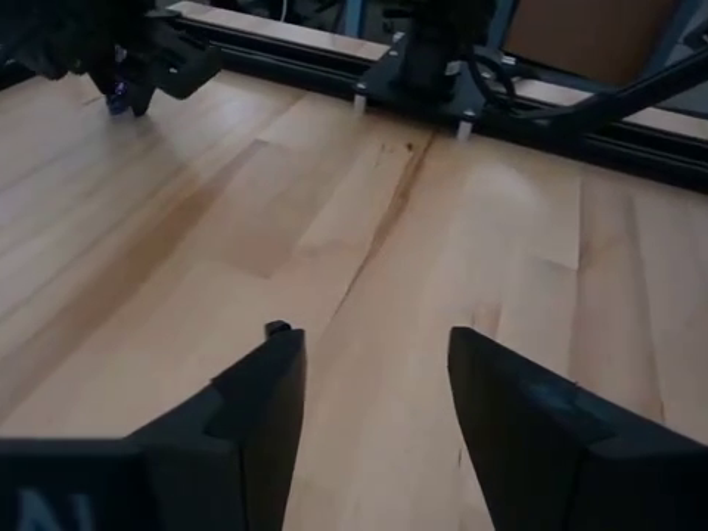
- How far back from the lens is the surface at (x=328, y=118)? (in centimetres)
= 46.2
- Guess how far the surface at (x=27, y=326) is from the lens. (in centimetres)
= 24.7
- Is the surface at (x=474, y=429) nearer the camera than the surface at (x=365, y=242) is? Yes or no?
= yes
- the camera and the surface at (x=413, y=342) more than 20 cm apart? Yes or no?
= yes
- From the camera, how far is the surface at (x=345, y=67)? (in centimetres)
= 52.8
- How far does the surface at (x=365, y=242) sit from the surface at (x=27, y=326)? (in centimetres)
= 20.5
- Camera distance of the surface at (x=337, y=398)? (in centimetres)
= 23.8
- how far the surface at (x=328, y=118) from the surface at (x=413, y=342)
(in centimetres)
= 27.3
